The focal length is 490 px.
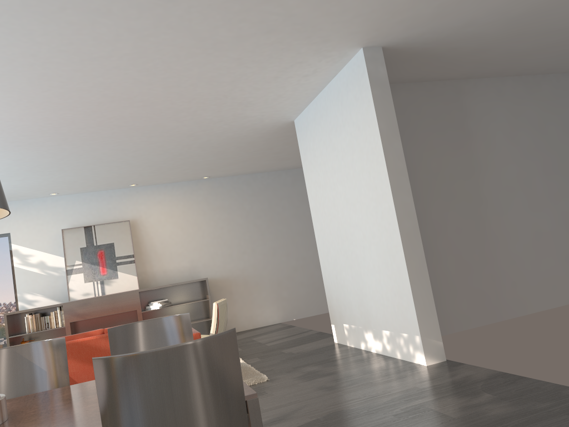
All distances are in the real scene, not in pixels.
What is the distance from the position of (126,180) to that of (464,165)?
5812 millimetres

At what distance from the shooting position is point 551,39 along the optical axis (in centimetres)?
565

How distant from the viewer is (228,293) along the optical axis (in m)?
9.87

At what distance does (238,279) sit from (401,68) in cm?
573

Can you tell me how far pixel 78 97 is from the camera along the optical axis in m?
4.93

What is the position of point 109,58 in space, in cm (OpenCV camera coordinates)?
(-151, -129, 424)

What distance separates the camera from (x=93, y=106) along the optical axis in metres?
5.23

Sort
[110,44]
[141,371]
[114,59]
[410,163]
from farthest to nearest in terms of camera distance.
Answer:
[410,163]
[114,59]
[110,44]
[141,371]

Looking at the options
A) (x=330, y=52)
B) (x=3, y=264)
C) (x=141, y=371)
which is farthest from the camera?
(x=3, y=264)

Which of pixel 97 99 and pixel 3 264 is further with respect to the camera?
pixel 3 264

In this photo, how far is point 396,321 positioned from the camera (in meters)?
5.02

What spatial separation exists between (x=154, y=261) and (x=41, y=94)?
209 inches

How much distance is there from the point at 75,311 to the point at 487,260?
6595 millimetres

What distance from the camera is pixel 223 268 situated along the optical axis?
32.6ft

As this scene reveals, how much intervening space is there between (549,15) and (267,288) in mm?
6959

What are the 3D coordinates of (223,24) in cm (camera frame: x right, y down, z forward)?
(-49, -150, 400)

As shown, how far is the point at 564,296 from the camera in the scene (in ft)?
21.2

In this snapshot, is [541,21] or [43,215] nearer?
[541,21]

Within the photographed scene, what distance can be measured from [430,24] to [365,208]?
193cm

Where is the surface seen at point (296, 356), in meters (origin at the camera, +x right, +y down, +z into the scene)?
(0.15, 1.84, 6.17)

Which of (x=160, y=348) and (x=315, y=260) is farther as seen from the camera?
(x=315, y=260)

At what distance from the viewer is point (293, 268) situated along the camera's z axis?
1034cm

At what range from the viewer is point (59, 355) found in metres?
2.78
